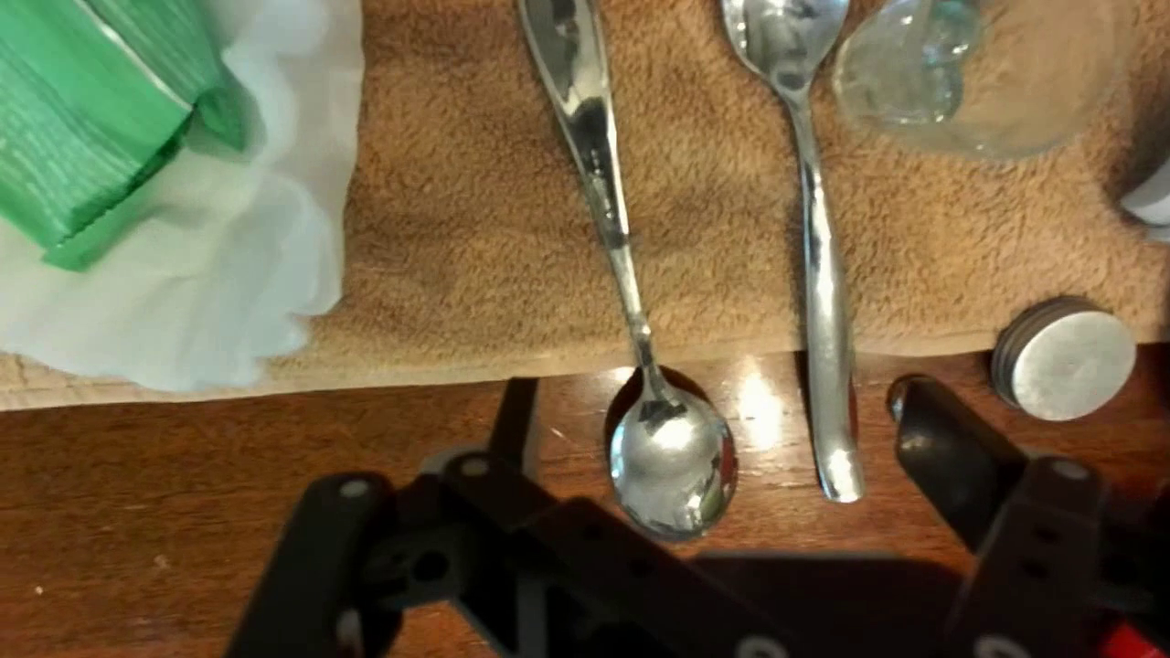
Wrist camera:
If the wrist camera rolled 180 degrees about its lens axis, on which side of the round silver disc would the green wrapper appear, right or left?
right
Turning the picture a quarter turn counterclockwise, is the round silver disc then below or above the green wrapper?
above
